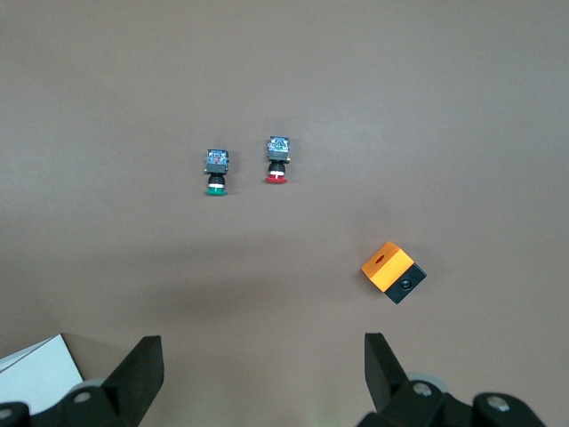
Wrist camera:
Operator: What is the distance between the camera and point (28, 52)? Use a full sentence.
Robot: Point (28, 52) is at a depth of 60.3cm.
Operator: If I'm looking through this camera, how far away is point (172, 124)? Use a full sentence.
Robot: Looking through the camera, point (172, 124) is about 61.4cm away.
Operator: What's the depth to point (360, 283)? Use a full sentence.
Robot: In this image, the depth of point (360, 283) is roughly 64.1cm.
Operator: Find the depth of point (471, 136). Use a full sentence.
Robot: In camera coordinates, point (471, 136) has a depth of 61.0cm.
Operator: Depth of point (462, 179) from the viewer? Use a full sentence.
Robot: The z-distance from the camera to point (462, 179) is 61.8cm.
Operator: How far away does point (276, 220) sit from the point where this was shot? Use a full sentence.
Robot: The distance between the lens and point (276, 220) is 63.0cm.
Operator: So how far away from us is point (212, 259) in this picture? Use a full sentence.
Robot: The z-distance from the camera to point (212, 259) is 63.9cm.
